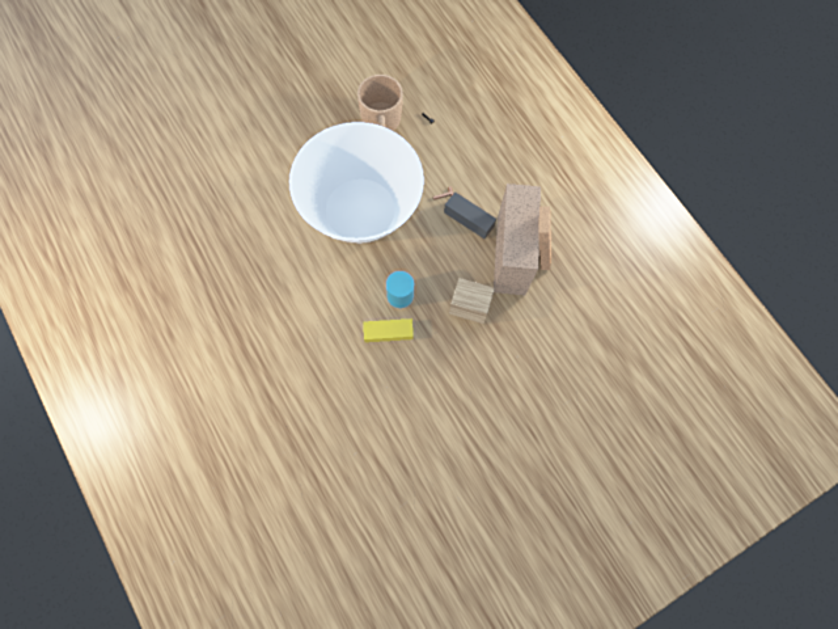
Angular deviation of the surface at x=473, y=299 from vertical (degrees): 90
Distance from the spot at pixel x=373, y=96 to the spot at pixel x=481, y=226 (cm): 32
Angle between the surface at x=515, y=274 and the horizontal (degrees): 90
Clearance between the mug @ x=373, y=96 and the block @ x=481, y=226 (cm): 15
